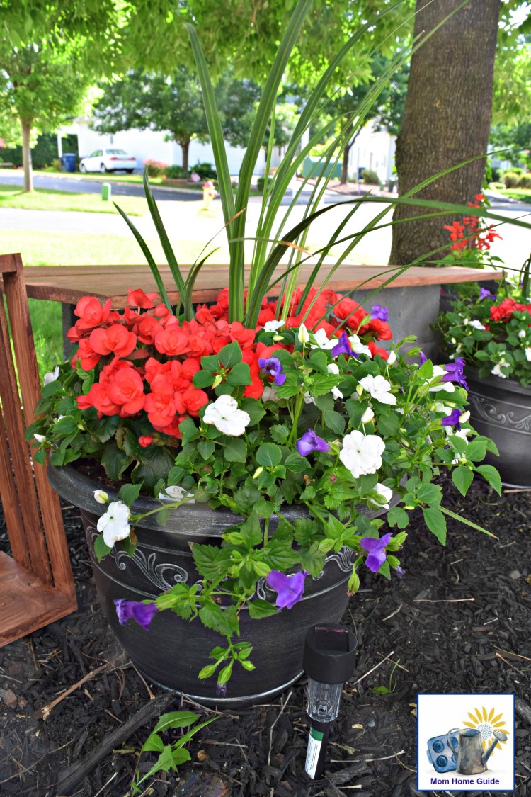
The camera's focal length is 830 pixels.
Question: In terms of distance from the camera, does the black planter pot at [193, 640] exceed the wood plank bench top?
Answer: Nope.

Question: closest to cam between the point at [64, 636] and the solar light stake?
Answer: The solar light stake.

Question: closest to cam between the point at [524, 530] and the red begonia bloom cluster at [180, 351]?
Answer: The red begonia bloom cluster at [180, 351].

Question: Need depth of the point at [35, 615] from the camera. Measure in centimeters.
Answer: ~109.9 cm.

